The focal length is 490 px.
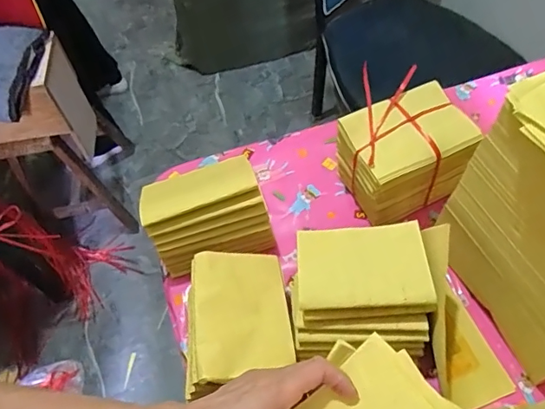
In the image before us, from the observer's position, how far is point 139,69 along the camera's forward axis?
2051 mm

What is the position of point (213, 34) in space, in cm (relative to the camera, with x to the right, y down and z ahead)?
(-22.2, -64.1, 185.8)

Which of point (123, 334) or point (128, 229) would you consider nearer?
point (123, 334)

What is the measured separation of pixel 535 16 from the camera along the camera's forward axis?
1.737 metres

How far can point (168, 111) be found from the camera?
1.829 metres

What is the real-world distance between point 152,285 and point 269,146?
0.848m

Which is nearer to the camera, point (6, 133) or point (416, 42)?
point (6, 133)

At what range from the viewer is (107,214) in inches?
63.43

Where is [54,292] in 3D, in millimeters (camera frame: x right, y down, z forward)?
(-616, 248, 1393)

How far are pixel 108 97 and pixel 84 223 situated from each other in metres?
0.541

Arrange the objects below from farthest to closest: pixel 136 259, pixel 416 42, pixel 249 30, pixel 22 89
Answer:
pixel 249 30 > pixel 136 259 > pixel 416 42 > pixel 22 89

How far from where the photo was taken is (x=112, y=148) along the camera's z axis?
1731 millimetres

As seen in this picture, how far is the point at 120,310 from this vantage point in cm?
149.1

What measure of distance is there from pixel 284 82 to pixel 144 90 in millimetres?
560

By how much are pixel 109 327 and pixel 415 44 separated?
1.217 m

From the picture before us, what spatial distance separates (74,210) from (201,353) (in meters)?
1.103

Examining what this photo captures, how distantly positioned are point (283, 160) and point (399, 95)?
0.223 metres

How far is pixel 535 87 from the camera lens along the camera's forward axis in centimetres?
45.4

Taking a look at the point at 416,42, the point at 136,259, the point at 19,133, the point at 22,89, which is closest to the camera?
the point at 22,89

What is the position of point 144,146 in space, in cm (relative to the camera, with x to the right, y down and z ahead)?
(-46.7, -21.0, 179.7)

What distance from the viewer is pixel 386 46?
1446 millimetres

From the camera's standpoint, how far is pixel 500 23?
1.890 metres

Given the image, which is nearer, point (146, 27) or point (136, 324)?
point (136, 324)
